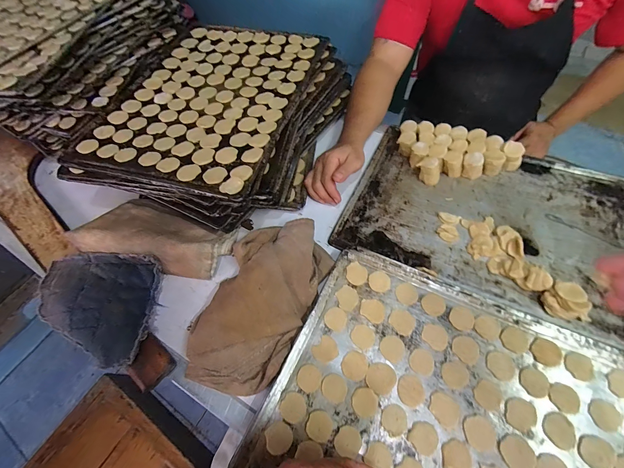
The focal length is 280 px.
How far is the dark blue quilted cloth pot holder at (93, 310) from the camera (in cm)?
40.8
